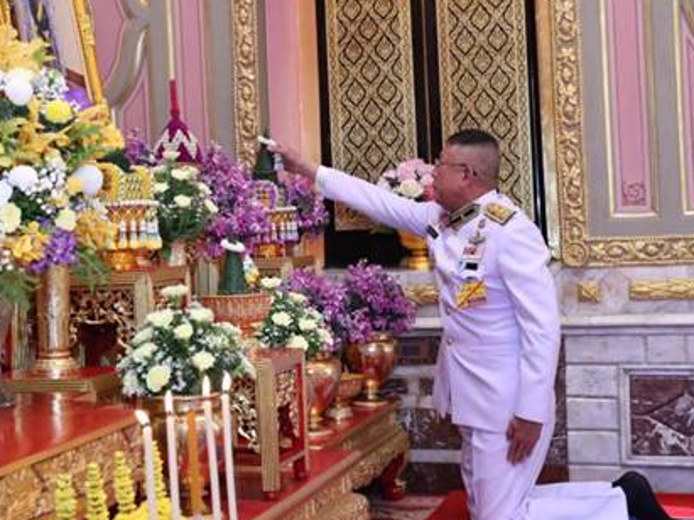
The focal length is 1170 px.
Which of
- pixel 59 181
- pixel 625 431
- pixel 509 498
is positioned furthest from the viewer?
pixel 625 431

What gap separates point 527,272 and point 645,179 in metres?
1.32

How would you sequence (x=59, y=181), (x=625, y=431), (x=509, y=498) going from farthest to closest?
(x=625, y=431)
(x=509, y=498)
(x=59, y=181)

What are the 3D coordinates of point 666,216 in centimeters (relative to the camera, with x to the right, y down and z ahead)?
(142, -19, 525)

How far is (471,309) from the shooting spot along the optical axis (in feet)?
14.5

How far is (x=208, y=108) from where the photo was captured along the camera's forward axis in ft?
17.3

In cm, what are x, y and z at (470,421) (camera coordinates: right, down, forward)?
(46, 60, 441)

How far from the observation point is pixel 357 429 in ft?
15.1

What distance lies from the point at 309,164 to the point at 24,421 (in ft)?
7.82

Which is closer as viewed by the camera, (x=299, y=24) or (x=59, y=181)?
(x=59, y=181)

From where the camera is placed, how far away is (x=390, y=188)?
18.3 ft

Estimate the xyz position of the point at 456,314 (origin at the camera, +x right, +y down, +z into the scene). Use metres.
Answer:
(0.42, 0.21, 4.47)

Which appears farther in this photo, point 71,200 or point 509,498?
point 509,498

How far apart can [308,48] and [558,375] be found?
2.06 meters

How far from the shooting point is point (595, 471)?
17.1 ft

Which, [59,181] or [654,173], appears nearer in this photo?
[59,181]

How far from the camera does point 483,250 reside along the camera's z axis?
4.35 metres

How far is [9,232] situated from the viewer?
2629 mm

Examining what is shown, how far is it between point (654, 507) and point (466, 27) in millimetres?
2515

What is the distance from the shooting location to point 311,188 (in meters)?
5.07

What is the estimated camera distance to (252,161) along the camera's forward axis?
5.23 m

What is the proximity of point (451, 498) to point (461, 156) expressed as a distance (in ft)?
5.23

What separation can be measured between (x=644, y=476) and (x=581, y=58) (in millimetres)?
1866
